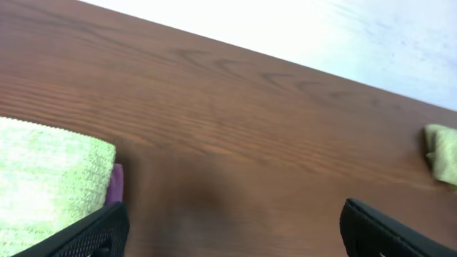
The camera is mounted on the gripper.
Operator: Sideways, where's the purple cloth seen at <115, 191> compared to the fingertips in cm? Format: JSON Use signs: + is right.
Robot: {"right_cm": -12.5}
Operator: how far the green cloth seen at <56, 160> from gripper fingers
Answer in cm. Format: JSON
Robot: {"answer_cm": 14.8}
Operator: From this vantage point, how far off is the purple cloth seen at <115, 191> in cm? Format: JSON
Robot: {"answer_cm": 25.1}
